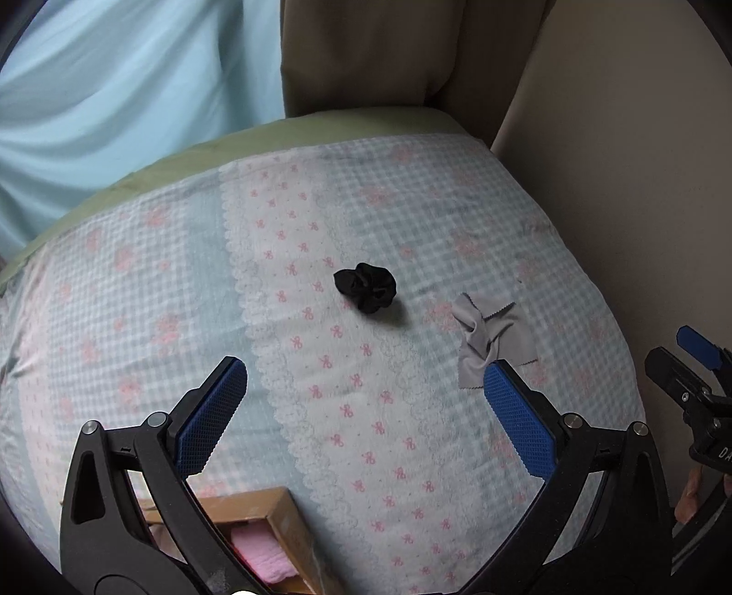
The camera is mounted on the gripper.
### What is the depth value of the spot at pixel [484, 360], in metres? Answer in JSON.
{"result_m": 0.323}

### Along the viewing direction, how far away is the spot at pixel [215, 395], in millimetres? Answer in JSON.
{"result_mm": 86}

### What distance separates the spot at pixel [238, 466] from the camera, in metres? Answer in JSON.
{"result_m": 0.255}

